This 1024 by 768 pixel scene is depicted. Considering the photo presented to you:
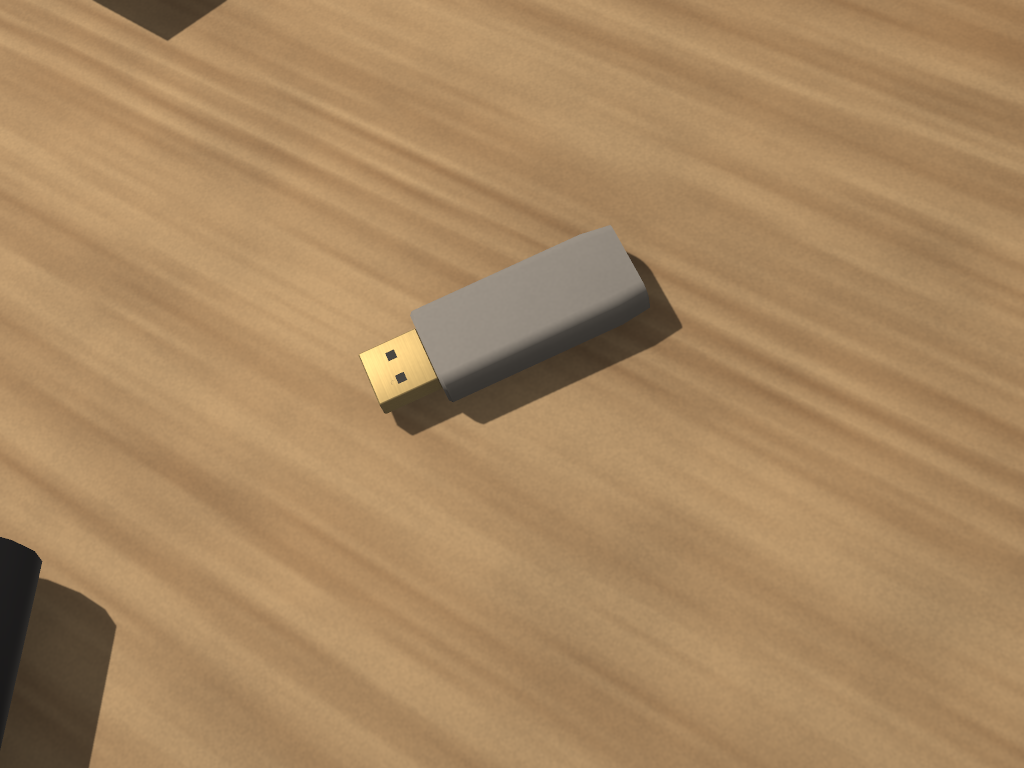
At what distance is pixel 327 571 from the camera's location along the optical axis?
0.819 feet

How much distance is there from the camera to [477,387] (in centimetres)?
25.7

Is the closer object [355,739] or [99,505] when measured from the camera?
[355,739]

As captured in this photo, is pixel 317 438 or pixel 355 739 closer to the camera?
pixel 355 739

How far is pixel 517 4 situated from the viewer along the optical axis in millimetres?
299

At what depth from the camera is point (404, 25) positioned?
30.2cm

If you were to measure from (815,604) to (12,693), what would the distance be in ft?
0.46

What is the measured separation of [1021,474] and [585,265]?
85mm

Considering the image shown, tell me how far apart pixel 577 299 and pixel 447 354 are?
0.086 ft

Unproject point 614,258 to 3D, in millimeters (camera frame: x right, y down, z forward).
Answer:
(19, -23, 258)

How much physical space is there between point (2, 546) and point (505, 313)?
0.322 feet

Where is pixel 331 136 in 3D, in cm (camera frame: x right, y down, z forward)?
(-3.8, -5.2, 29.2)

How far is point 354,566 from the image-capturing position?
249 mm

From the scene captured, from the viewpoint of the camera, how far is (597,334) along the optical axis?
258mm

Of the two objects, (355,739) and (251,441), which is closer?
(355,739)

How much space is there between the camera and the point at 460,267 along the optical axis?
27.3 cm

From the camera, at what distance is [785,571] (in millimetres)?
236

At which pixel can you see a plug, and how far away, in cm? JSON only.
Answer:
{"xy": [509, 321], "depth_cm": 25.5}
